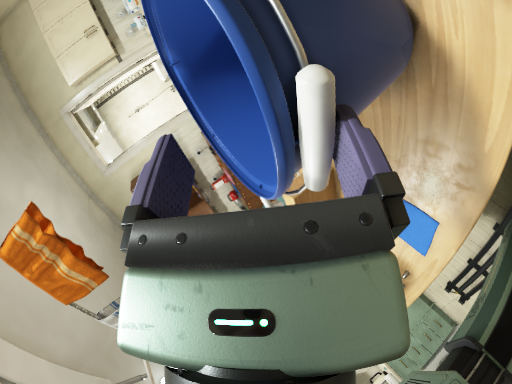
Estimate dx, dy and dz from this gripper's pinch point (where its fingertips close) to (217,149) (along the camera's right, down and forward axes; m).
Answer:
(-0.059, -0.035, 0.198)

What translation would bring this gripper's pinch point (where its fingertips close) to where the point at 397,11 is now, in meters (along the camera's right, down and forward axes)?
(0.155, -0.165, 0.009)

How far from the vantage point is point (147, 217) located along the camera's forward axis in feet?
0.305

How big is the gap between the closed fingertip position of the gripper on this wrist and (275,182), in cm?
10.1

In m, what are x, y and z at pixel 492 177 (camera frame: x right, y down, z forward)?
(0.328, -0.020, 0.165)

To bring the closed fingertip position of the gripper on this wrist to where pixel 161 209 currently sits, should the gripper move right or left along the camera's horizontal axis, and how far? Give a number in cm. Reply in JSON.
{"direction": "left", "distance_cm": 4.7}

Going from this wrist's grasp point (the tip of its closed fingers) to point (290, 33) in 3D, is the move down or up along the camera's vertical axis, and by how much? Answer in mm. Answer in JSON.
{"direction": "up", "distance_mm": 37}

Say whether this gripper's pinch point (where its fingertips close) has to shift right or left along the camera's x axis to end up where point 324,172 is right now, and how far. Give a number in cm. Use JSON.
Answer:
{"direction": "right", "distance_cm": 4.3}

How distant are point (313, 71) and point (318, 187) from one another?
80 mm

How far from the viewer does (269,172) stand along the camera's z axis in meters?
0.259

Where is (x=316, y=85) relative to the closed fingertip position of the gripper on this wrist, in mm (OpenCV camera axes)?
(26, -13, -48)

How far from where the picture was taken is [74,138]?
1.835m

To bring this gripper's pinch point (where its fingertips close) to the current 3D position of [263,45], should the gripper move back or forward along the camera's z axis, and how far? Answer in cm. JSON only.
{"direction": "back", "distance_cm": 4.8}

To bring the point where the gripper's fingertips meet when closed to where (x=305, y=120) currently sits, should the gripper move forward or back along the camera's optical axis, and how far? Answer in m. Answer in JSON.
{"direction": "back", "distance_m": 0.029}

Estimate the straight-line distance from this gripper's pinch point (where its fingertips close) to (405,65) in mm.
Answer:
251

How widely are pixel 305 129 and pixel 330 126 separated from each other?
0.042 ft

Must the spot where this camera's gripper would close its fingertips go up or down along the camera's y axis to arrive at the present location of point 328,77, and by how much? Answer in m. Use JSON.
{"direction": "up", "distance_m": 0.018}

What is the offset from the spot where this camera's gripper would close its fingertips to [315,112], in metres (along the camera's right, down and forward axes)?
(0.028, -0.005, -0.036)

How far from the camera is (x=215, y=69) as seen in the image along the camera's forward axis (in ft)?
0.995
